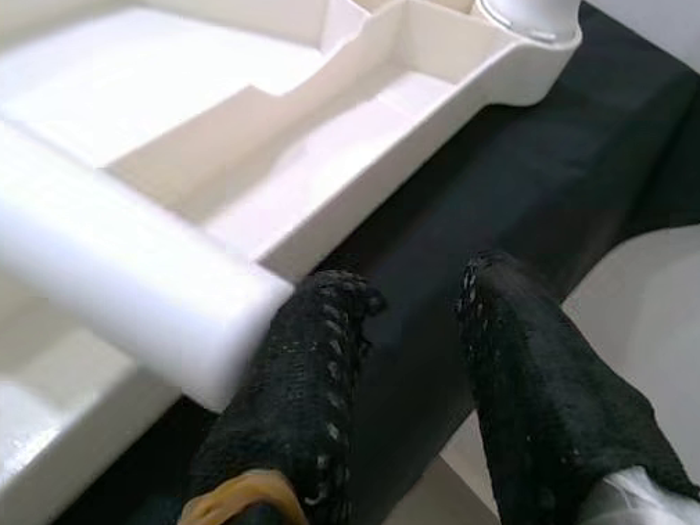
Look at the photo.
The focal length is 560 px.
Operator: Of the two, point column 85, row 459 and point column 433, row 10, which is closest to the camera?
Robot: point column 85, row 459
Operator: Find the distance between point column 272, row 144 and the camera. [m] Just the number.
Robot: 0.229
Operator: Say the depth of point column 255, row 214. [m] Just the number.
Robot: 0.204
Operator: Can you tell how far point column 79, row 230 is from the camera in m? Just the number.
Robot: 0.097
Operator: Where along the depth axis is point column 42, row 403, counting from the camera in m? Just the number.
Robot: 0.146
